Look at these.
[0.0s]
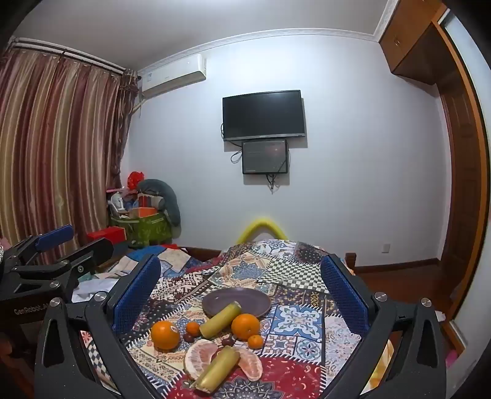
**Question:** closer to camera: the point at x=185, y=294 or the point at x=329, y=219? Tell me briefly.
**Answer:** That would be the point at x=185, y=294.

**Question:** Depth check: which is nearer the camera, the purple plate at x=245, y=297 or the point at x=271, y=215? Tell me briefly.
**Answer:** The purple plate at x=245, y=297 sits closer.

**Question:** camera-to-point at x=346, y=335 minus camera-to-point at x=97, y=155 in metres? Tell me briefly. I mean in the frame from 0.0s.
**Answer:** -1.26 m, approximately.

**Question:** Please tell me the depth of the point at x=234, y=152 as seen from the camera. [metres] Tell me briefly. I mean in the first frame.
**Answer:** 1.72 m, roughly.

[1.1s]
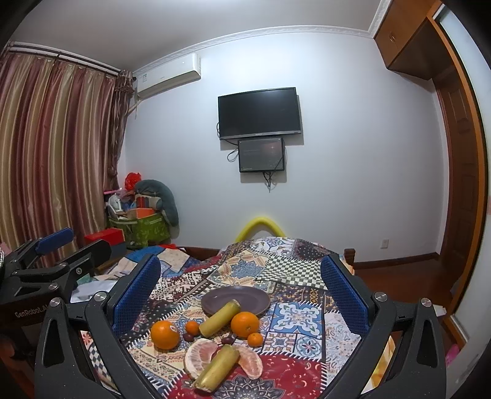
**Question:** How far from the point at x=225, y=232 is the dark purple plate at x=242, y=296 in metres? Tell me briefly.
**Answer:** They're about 1.33 m apart.

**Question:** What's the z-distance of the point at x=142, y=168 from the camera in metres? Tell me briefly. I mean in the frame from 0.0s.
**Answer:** Close to 2.05 m.

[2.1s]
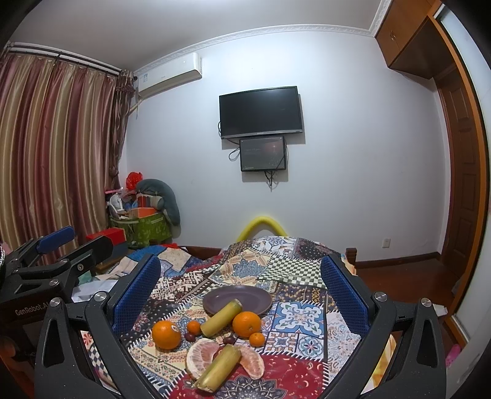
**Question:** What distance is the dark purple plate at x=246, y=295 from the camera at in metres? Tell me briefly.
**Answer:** Estimated at 0.53 m.

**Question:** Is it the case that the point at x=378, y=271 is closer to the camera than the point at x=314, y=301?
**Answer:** nope

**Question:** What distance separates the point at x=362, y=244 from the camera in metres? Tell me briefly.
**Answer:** 1.51 m or so.

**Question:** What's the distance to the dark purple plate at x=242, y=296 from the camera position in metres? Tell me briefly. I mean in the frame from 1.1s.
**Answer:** Somewhere near 0.53 m.

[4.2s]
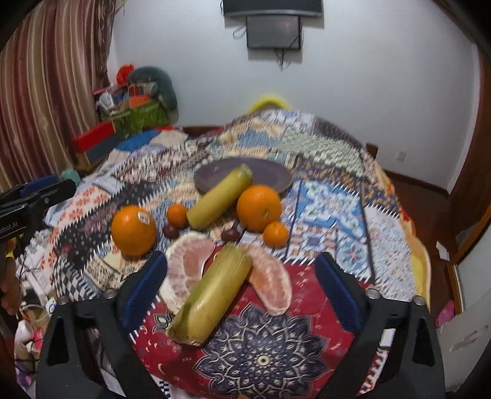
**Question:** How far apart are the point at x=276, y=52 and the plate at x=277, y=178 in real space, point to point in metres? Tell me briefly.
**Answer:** Looks like 1.31 m.

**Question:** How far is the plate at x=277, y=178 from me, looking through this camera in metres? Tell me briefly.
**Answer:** Somewhere near 0.37 m.

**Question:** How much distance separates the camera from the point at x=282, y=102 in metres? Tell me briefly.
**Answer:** 1.34 m, roughly.

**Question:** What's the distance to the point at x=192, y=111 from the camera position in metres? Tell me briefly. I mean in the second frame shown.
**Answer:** It's 1.76 m away.

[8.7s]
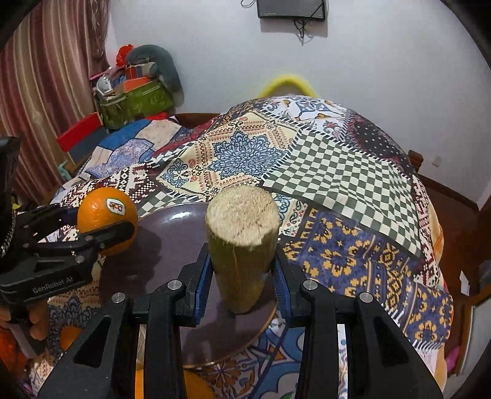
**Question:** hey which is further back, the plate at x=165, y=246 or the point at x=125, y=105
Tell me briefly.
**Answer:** The point at x=125, y=105 is deeper.

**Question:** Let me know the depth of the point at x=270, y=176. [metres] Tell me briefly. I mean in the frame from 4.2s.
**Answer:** Depth: 0.38 m.

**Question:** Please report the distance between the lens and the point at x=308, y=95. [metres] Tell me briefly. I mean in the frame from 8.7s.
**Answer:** Estimated at 1.03 m.

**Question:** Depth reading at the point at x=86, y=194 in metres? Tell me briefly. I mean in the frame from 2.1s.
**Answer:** 1.45 m, roughly.

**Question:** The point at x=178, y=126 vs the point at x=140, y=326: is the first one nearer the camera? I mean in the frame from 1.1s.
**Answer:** nope

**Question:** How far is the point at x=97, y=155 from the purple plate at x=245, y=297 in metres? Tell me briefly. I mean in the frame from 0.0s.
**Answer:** Straight line: 2.03 m.

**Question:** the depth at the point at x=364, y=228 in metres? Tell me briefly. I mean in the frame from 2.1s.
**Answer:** Roughly 1.48 m.

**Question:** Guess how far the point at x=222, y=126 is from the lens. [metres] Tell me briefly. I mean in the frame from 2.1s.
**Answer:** I'd estimate 1.63 m.

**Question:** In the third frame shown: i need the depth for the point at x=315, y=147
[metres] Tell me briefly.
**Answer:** Its depth is about 1.50 m.

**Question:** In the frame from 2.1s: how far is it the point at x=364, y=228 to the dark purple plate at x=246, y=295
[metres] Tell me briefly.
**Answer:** They're about 1.48 m apart.

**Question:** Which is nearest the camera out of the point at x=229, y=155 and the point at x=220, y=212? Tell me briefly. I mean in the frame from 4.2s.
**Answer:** The point at x=220, y=212, by the look of it.

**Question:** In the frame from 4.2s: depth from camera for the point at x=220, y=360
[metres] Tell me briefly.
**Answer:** About 0.13 m from the camera.

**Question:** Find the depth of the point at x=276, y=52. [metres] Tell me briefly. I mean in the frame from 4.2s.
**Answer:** 1.07 m, roughly.

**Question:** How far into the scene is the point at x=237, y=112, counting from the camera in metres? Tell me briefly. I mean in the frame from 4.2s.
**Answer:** Somewhere near 1.50 m.

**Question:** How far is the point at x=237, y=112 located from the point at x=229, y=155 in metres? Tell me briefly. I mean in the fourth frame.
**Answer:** Somewhere around 1.20 m.

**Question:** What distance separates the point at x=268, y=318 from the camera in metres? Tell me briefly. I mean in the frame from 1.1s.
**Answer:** 0.41 m or so.

